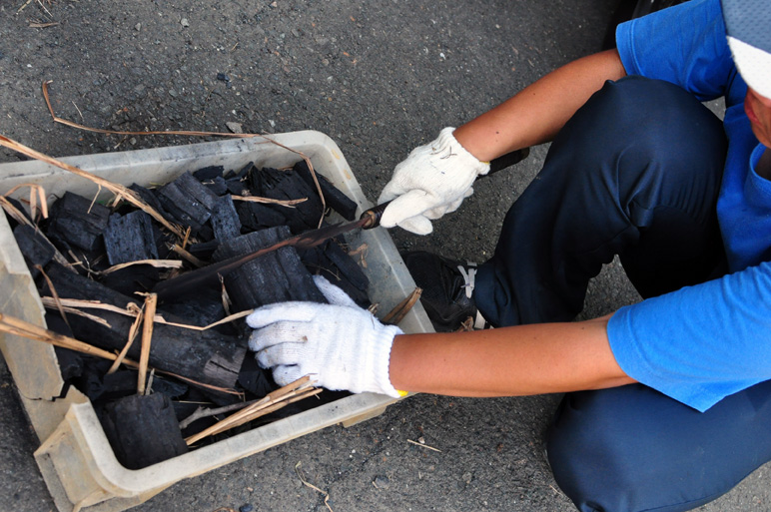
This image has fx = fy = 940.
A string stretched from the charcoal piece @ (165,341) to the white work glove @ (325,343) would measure 0.20 m.
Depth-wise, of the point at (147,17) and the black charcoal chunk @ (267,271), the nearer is the black charcoal chunk @ (267,271).
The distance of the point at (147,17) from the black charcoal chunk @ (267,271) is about 0.57 m.
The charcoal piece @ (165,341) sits 1.17 m from the camera.
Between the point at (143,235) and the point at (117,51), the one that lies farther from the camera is the point at (117,51).
